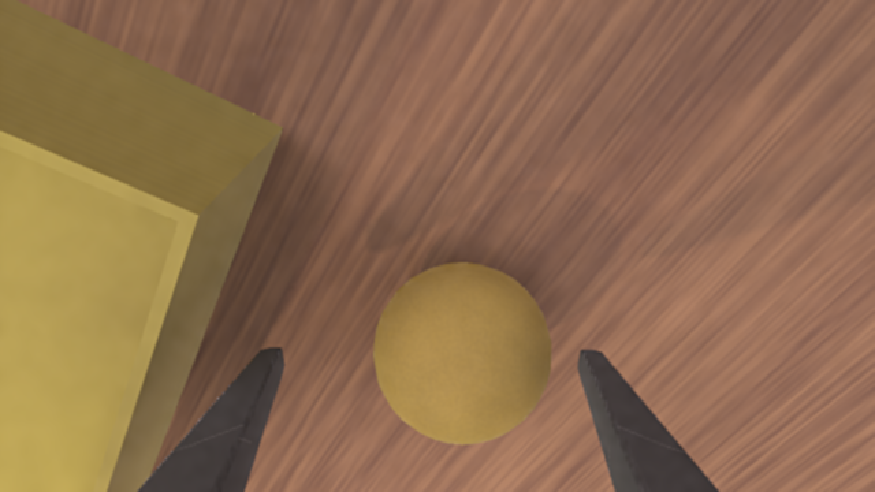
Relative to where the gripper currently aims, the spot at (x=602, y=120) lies 3.7 centimetres to the right and 4.2 centimetres up.
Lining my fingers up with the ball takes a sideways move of 0.6 centimetres to the right.
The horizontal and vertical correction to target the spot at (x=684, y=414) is 7.4 centimetres to the right and 4.4 centimetres down.
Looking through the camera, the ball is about 10.1 centimetres away.
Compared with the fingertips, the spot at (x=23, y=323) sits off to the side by 10.7 centimetres to the left.
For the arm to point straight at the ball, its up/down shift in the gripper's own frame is 0.8 centimetres up.
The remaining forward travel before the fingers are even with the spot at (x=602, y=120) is 2.8 centimetres.
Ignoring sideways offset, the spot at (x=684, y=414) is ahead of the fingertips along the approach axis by 2.6 centimetres.
